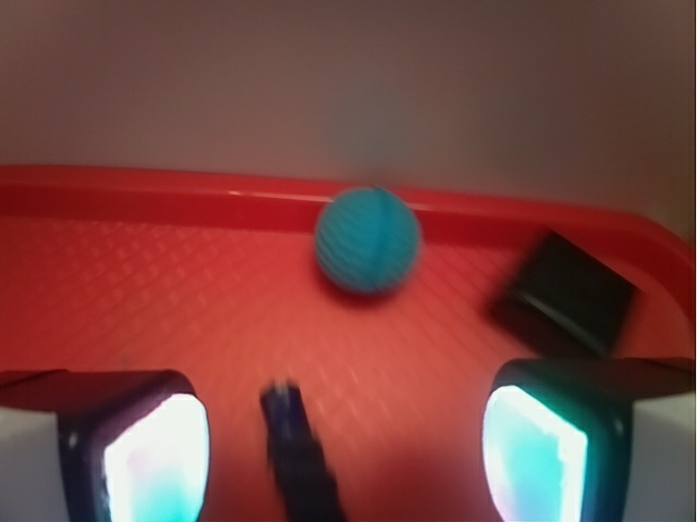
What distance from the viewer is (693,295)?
0.565 ft

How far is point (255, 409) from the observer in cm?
14.6

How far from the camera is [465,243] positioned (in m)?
0.192

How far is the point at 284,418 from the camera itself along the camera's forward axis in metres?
0.143

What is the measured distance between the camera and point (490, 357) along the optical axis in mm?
163
